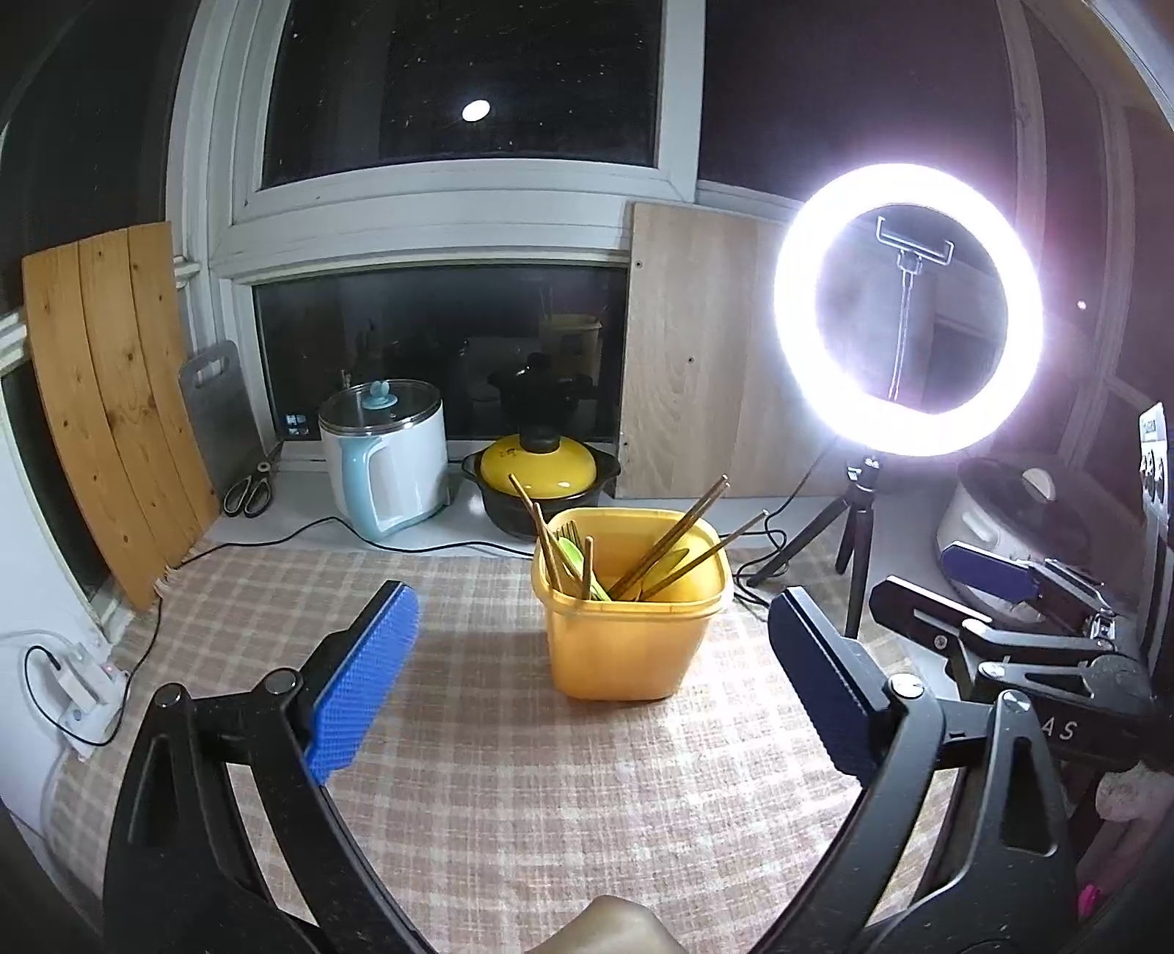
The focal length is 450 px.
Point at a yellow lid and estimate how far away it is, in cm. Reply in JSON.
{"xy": [552, 465], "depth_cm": 53.0}
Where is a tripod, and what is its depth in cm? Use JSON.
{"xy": [910, 253], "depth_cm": 27.2}
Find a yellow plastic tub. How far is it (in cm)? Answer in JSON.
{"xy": [609, 650], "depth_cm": 30.9}
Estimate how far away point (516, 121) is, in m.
0.465
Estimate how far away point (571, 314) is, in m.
0.645
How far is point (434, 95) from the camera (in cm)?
43.0
